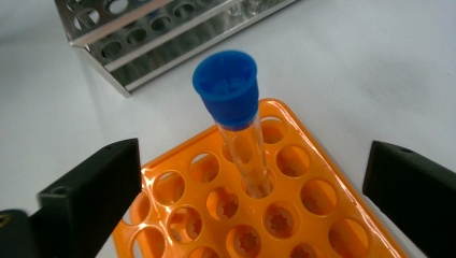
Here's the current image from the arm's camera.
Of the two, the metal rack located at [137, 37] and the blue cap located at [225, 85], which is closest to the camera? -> blue cap
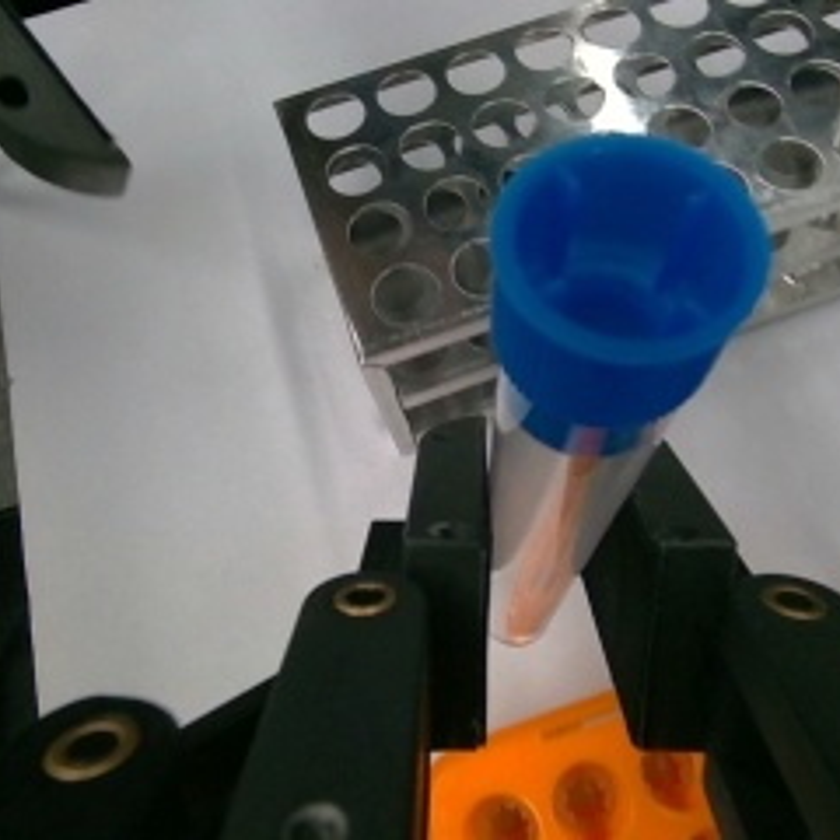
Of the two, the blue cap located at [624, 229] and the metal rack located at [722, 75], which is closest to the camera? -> blue cap
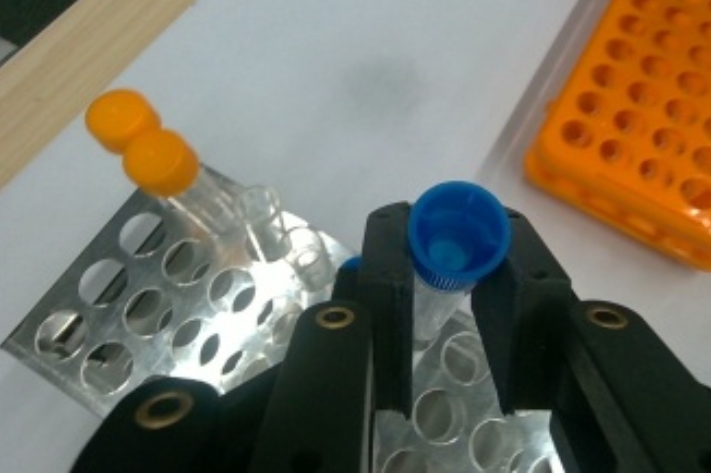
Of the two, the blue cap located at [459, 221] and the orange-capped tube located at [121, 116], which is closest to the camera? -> blue cap
